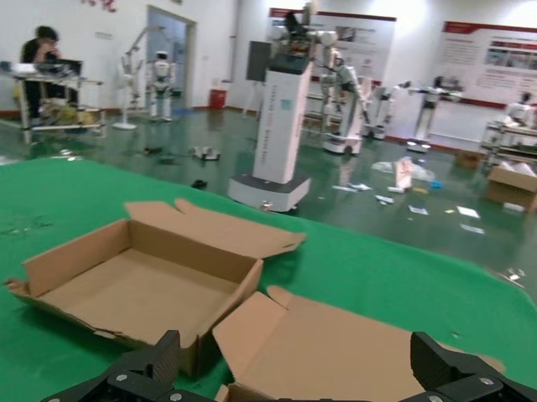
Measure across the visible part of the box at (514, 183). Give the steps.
Actual size ≈ 36.3 cm
Opposite edges: (509, 202), (517, 172)
Apparent size = √((517 - 509)² + (202 - 172)²) = 31 px
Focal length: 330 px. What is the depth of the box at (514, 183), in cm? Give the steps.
Depth = focal length × actual size / apparent size = 330 × 36.3 / 31 = 386.4 cm
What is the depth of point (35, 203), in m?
0.669
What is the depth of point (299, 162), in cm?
448.2
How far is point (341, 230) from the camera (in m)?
0.757
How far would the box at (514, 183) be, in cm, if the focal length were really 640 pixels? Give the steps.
Depth = focal length × actual size / apparent size = 640 × 36.3 / 31 = 749.4 cm
